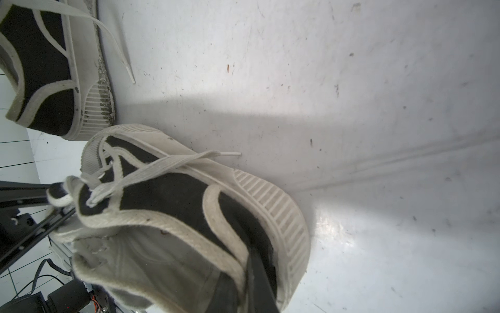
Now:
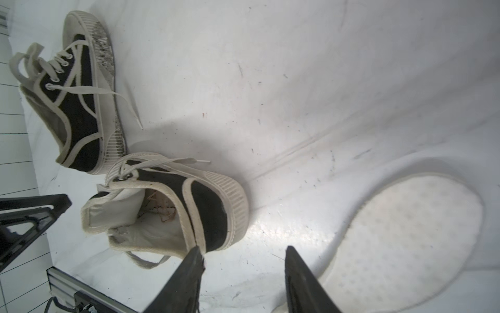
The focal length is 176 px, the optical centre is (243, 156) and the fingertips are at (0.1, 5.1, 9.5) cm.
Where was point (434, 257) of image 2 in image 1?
out of view
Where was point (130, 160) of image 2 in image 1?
[112, 136]
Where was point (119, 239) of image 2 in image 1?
[92, 261]
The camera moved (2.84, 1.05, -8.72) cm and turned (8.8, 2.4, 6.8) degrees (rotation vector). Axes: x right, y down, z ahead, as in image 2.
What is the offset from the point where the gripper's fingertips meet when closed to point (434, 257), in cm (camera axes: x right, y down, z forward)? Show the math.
Same point in image 1: out of view, so can't triangulate
Depth ~ 14.2 cm
Right of the camera ~ 15.5 cm
Down from the camera ~ 7.7 cm
Offset = (right, down, depth) - fingertips = (15.5, 7.7, 14.2) - (0.1, 5.1, 9.5) = (15.4, 2.6, 4.7) cm
Between the fingers? no
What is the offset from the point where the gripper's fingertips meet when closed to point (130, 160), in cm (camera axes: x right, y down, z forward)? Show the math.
Same point in image 1: (112, 136)
Lens distortion: small
With the camera's turn undone = (112, 136) rotated by (-8.8, -2.4, -6.8) degrees = (100, 179)
Parallax in x = 100 - 130 = -30 px
Pixels from centre = 100 - 243 = -143 px
Depth = (focal length * move right - pixels from centre * move ahead) / parallax = (176 * 2.84 - (-143) * (-8.72)) / (-30) = (499.84 - 1246.96) / (-30) = -747.12 / (-30) = 24.9 cm
Right of the camera = (x - centre x) * depth / focal length = (130 - 243) * 24.9 / 176 = -16.0 cm
Down from the camera = (y - centre y) * depth / focal length = (160 - 156) * 24.9 / 176 = 0.6 cm
Offset = (right, down, depth) - fingertips = (-16.0, 0.6, 24.9) - (0.1, 5.1, 9.5) = (-16.1, -4.5, 15.4) cm
Between the fingers? no
